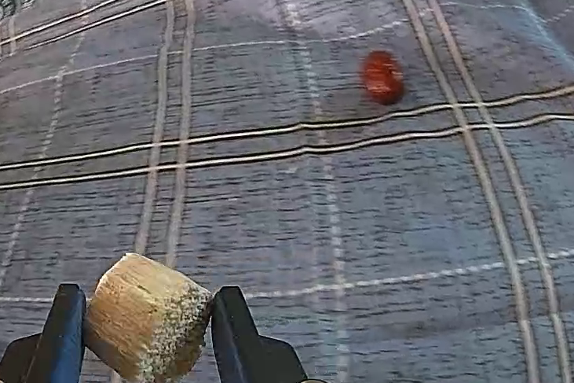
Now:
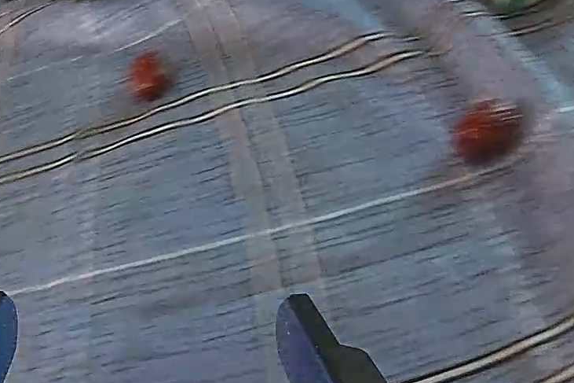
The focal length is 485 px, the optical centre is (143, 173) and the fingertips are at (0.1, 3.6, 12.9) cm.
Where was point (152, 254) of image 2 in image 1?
[412, 271]
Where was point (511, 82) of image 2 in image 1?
out of view
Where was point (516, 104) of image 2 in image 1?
out of view
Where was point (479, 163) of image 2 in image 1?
out of view
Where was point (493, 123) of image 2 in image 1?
out of view
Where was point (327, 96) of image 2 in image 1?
[549, 135]
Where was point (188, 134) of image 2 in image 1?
[430, 148]
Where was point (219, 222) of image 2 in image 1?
[472, 246]
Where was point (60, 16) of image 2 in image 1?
out of view
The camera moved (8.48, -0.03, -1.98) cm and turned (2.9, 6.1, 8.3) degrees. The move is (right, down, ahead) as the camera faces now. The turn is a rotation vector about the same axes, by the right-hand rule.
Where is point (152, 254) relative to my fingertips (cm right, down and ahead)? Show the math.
Same point in image 1: (412, 271)
Lens distortion: too large to triangulate
Depth by eye ~ 18.7 cm
Right of the camera = (x - centre x) * depth / focal length = (152 - 143) * 18.7 / 485 = 0.3 cm
Down from the camera = (y - centre y) * depth / focal length = (254 - 173) * 18.7 / 485 = 3.1 cm
Offset = (right, down, depth) - fingertips = (0.3, 3.1, 18.7) - (0.1, 3.6, 12.9) = (0.2, -0.5, 5.8) cm
Is that point where the fingertips would close? no
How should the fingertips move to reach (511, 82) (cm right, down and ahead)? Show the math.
Same point in image 1: out of view, so can't triangulate
Depth by eye ~ 15.8 cm
Right of the camera ~ 15.5 cm
Down from the camera ~ -3.9 cm
Offset = (right, down, depth) - fingertips = (15.5, -3.9, 15.8) - (0.1, 3.6, 12.9) = (15.4, -7.5, 2.9) cm
Is that point where the fingertips would close? no
